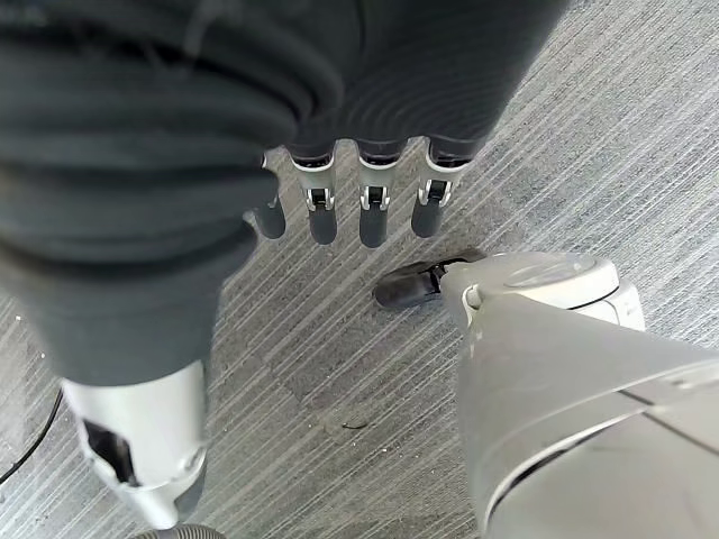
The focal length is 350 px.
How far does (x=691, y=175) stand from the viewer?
0.499 m

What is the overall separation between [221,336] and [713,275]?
811mm

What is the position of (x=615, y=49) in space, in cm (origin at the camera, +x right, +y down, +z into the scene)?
(38.7, -33.8, 49.6)

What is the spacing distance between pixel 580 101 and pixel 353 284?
0.436m

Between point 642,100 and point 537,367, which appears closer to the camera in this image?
point 537,367

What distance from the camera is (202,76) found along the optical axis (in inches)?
1.56

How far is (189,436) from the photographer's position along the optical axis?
9.7cm

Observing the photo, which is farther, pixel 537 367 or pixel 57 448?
pixel 57 448

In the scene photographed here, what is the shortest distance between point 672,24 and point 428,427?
707mm

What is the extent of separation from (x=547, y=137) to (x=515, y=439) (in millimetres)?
532

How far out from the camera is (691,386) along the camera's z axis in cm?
12.7

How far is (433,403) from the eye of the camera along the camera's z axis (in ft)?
2.070

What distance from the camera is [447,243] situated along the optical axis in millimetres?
584

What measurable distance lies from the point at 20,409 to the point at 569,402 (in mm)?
1120

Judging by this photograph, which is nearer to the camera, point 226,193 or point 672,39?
point 226,193

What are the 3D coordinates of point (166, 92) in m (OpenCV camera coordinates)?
(-0.019, -0.021, 0.038)

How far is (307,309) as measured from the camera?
651 millimetres

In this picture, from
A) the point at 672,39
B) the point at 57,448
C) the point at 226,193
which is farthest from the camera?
the point at 57,448

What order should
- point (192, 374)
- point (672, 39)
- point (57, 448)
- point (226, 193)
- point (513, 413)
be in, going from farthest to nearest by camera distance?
point (57, 448) > point (672, 39) > point (513, 413) > point (192, 374) > point (226, 193)

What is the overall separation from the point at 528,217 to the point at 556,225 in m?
0.043

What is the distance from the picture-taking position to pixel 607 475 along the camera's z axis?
0.114 meters

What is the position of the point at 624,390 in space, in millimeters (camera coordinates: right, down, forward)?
(112, 40, 141)

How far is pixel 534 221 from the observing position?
1.814ft
